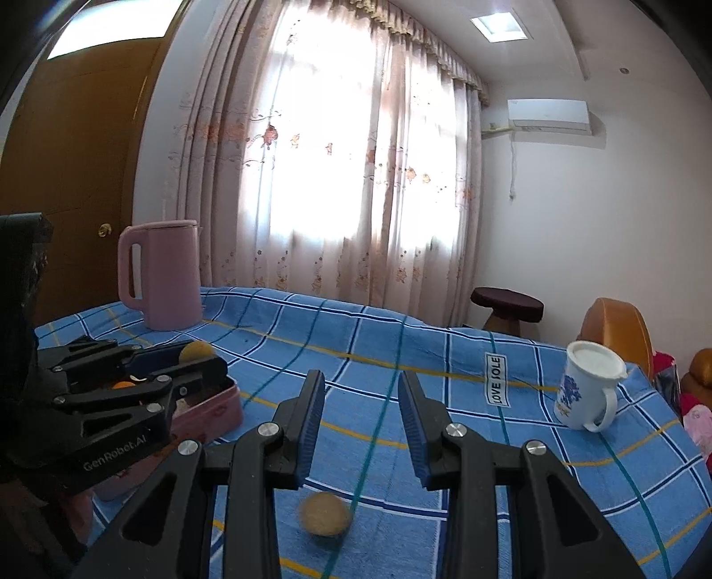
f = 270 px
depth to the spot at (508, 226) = 216cm
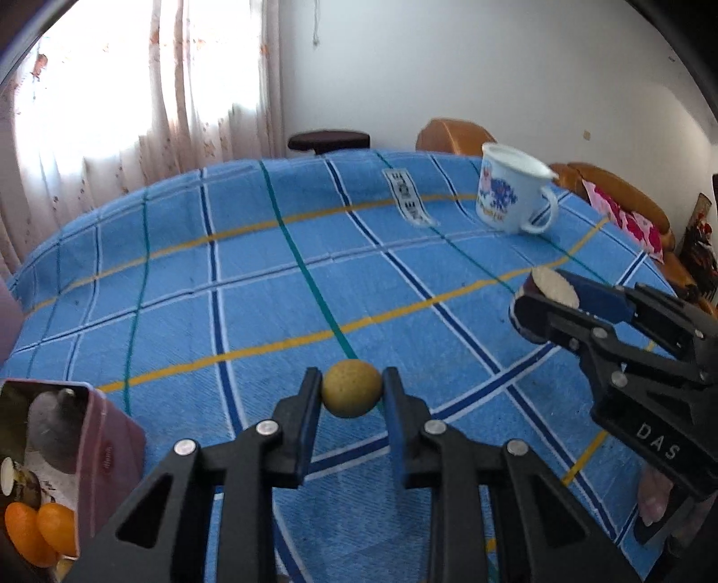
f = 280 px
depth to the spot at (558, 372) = 15cm
